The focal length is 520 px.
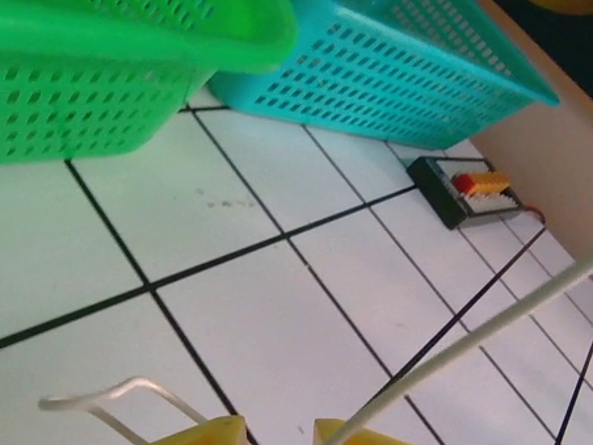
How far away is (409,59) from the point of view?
34.7 centimetres

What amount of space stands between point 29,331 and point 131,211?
0.079 metres

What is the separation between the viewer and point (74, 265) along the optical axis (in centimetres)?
20.4

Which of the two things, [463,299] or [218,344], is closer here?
[218,344]

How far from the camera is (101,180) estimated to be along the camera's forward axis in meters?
0.243

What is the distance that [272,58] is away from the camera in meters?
0.206

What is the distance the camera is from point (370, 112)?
1.311ft

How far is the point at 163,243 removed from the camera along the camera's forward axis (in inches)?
9.48

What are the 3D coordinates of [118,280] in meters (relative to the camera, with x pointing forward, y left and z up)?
(0.213, 0.075, -0.024)

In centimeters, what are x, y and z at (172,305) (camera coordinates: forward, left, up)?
(22.2, 5.4, -3.6)

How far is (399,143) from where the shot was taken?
18.79 inches

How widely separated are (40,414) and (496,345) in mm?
304

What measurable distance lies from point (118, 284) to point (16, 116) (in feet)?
0.247

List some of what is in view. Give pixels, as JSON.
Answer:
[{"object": "cable", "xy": [509, 318]}]

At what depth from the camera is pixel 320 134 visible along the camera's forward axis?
406 mm

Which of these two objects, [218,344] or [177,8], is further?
[177,8]

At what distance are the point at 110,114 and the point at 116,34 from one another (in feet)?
0.217

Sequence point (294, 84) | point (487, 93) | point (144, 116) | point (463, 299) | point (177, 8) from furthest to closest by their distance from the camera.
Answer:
point (487, 93), point (463, 299), point (294, 84), point (177, 8), point (144, 116)
